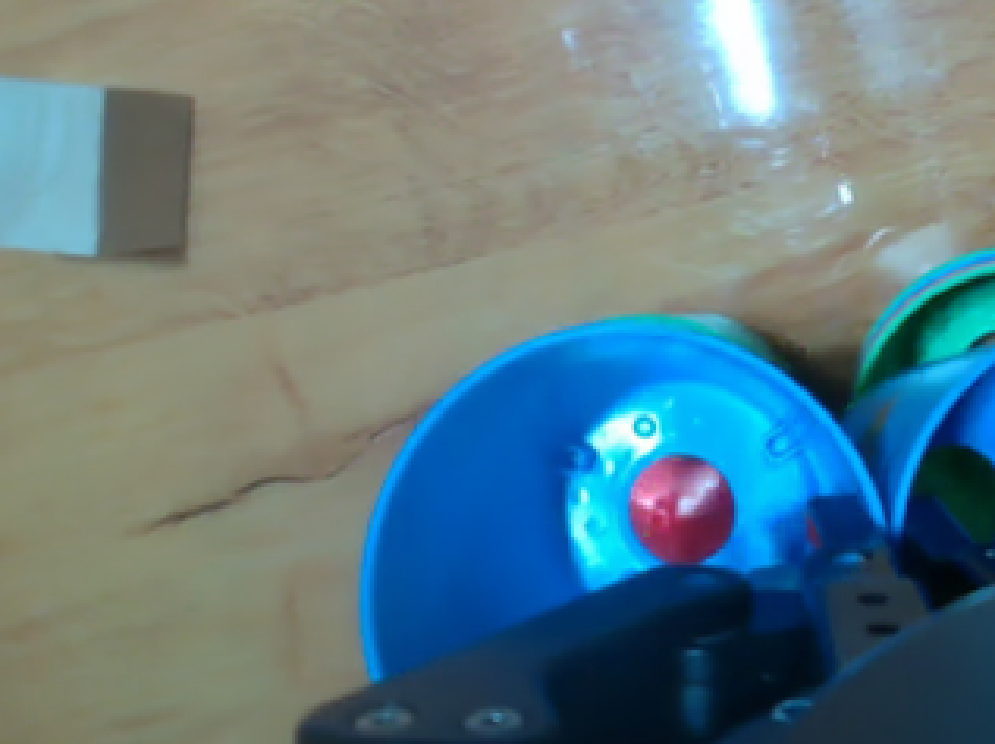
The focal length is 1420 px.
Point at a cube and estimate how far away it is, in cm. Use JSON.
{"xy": [70, 152], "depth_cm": 40.2}
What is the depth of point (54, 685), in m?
0.467
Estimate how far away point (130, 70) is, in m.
0.454
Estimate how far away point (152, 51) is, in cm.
45.3
